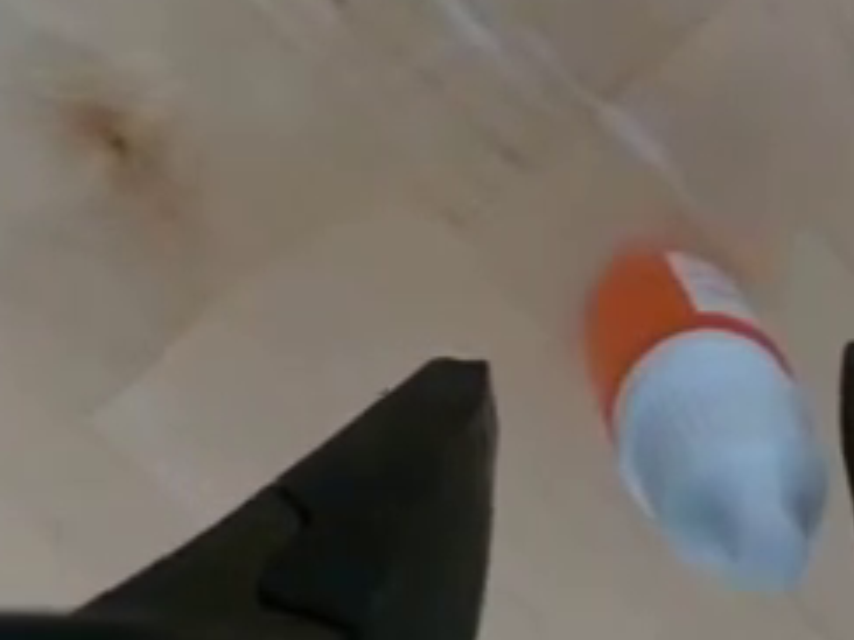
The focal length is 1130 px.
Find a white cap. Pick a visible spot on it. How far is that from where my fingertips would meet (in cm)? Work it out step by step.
Where the fingertips would meet: pixel (670, 384), depth ≈ 10.9 cm
White cap: pixel (722, 470), depth ≈ 9.7 cm
Ahead = object depth − fingertip depth = 9.7 − 10.9 = -1.2 cm
Right of the fingertips ≈ 0.3 cm
Down from the fingertips ≈ 0.6 cm
Straight-line distance = √(ahead² + right² + down²) = √((-1.2)² + 0.3² + 0.6²) = 1.4 cm
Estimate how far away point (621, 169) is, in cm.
12.7
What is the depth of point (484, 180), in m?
0.13
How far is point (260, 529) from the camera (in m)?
0.07
